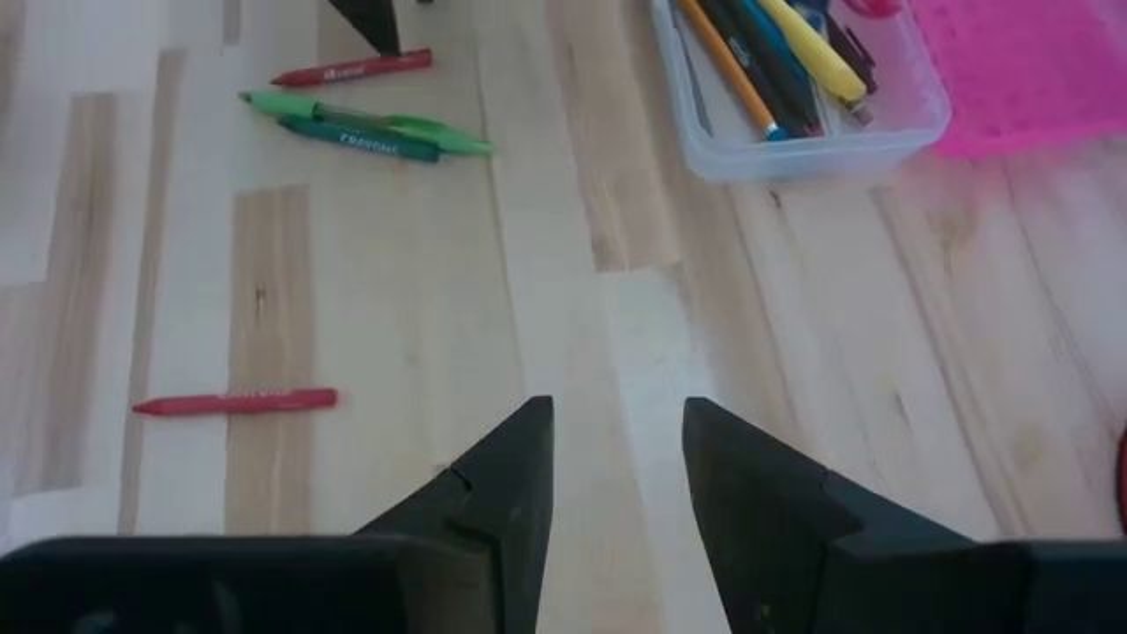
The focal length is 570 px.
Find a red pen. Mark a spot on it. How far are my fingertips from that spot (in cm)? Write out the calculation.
Where the fingertips would meet: pixel (621, 420), depth ≈ 10.9 cm
Red pen: pixel (265, 402), depth ≈ 25.6 cm
Ahead = object depth - fingertip depth = 25.6 - 10.9 = 14.7 cm
Right of the fingertips ≈ -14.6 cm
Down from the fingertips ≈ 1.7 cm
Straight-line distance = sqrt(ahead^2 + right^2 + down^2) = sqrt(14.7^2 + (-14.6)^2 + 1.7^2) = 20.8 cm
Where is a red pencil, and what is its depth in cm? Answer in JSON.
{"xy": [358, 69], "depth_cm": 31.6}
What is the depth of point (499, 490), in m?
0.068
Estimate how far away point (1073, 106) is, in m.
0.317
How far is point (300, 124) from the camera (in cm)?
30.0
